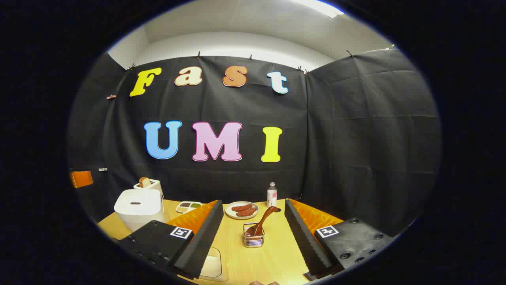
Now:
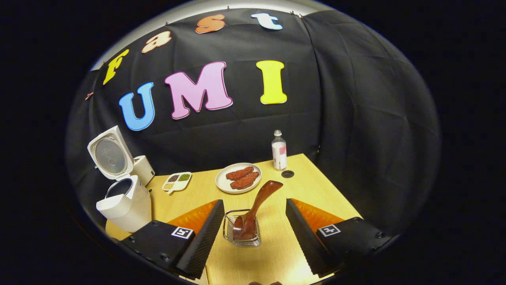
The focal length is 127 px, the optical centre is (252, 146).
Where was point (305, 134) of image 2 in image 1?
[290, 185]
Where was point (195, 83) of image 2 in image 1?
[217, 136]
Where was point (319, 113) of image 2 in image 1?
[303, 168]
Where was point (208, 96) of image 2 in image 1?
[224, 149]
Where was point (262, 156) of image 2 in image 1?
[255, 199]
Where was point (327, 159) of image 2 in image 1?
[307, 203]
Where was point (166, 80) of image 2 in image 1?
[193, 126]
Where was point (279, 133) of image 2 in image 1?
[273, 184]
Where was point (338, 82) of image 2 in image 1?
[321, 144]
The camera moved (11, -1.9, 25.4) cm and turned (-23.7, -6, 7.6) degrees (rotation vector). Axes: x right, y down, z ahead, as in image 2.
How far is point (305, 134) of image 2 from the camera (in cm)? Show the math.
Match in image 1: (290, 185)
Lens distortion: too large to triangulate
Depth by eye ≈ 83.2 cm
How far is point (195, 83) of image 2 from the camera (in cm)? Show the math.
Match in image 1: (217, 136)
Lens distortion: too large to triangulate
Depth by eye ≈ 55.3 cm
